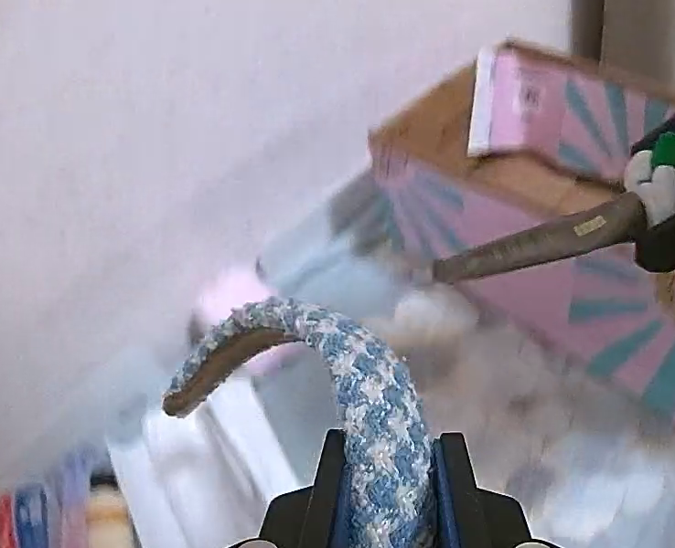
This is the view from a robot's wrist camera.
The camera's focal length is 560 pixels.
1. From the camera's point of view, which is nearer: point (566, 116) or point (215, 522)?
point (215, 522)
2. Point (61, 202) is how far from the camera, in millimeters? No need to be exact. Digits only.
298
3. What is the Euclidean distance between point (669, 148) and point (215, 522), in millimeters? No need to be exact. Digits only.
298
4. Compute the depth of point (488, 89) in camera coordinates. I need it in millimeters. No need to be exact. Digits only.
412
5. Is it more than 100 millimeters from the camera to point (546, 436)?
Yes
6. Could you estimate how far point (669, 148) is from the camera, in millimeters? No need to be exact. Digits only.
160
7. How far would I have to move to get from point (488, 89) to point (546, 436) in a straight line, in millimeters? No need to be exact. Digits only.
264
